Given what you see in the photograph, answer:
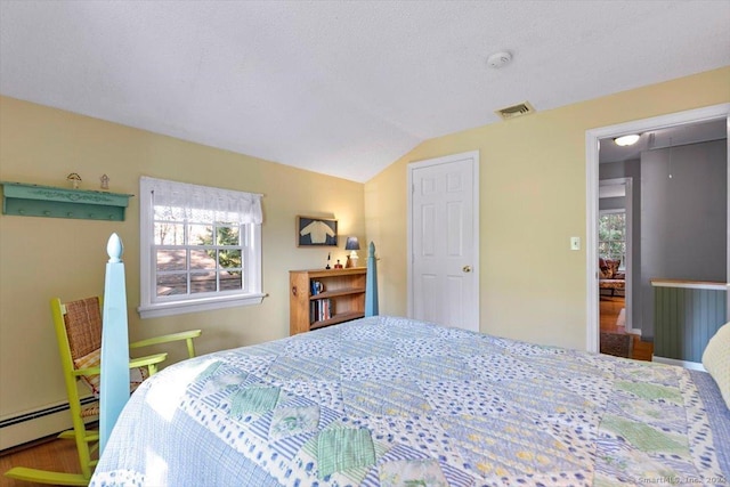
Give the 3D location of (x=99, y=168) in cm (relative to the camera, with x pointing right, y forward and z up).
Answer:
(-181, 233, 51)

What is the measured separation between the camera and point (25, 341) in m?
2.05

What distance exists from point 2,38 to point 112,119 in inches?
27.4

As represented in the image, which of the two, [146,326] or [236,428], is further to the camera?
[146,326]

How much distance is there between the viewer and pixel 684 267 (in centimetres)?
371

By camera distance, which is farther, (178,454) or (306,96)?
(306,96)

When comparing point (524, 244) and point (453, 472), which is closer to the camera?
point (453, 472)

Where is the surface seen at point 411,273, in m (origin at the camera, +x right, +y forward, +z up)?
(0.52, 3.82, -0.33)

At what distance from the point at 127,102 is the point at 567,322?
3.64 m

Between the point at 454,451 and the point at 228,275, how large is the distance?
2.77 metres

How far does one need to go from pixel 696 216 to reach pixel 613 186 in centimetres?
160

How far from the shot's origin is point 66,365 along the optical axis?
171 cm

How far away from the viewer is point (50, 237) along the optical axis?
2143mm

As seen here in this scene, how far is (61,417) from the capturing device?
7.07 ft

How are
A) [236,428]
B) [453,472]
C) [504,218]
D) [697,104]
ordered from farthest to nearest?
1. [504,218]
2. [697,104]
3. [236,428]
4. [453,472]

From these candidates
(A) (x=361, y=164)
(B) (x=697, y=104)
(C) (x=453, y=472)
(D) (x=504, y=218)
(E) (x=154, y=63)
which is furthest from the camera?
(A) (x=361, y=164)

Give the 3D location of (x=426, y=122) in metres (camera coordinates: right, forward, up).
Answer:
(0.58, 3.22, 1.14)

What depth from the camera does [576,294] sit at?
277 centimetres

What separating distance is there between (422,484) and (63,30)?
2476mm

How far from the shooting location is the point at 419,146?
12.3 feet

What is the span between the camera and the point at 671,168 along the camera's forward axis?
3.75 meters

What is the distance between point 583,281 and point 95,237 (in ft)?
11.9

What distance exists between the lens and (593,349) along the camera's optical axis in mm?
2705
